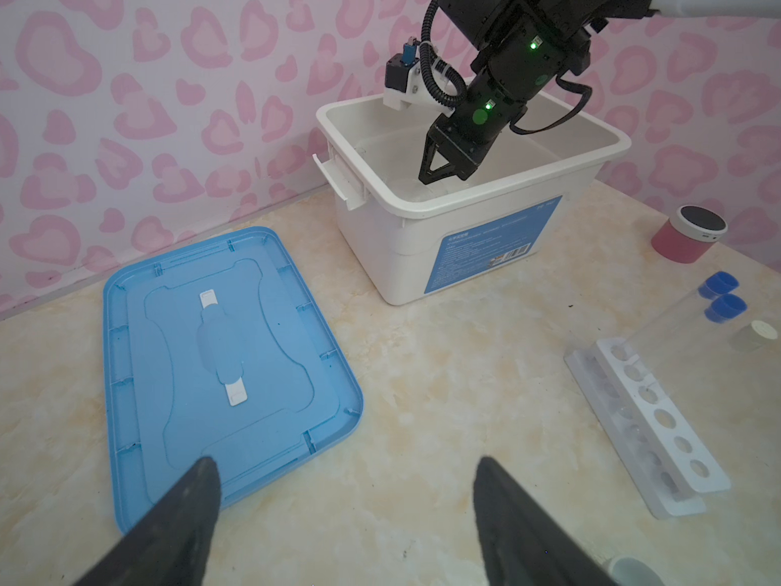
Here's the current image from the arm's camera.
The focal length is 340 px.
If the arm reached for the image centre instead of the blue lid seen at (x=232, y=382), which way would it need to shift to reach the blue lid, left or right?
left
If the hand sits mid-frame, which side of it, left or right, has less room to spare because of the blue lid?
left
